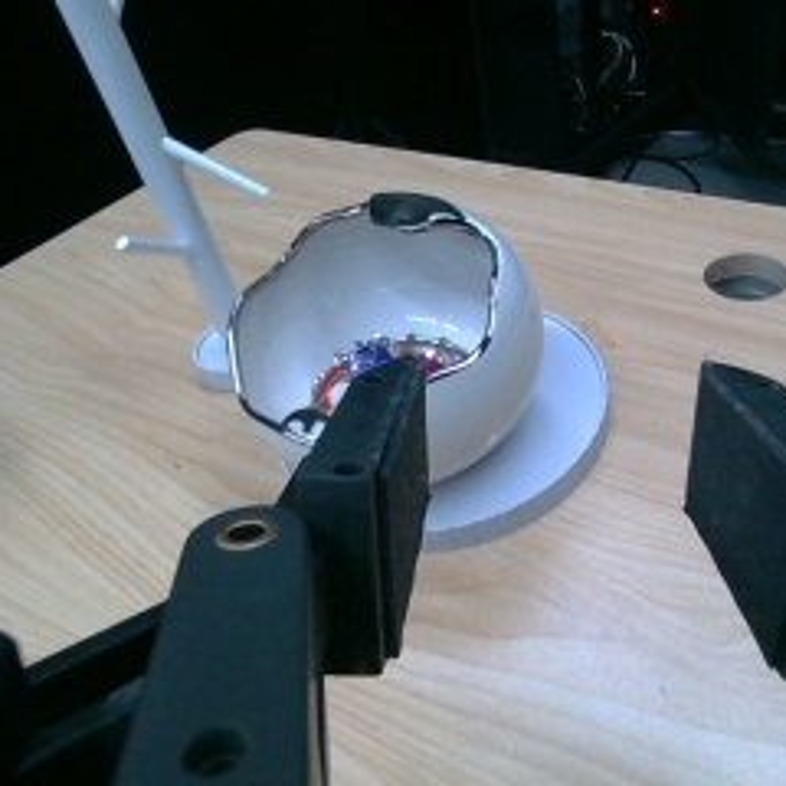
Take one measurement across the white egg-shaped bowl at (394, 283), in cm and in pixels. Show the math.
Actual size ~ 13.8 cm
Opposite edges: (231, 323), (541, 345)
Size in pixels = sqrt((541 - 231)**2 + (345 - 323)**2) = 311 px
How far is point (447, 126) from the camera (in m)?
1.773
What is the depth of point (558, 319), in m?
0.397
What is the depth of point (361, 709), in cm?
26.5
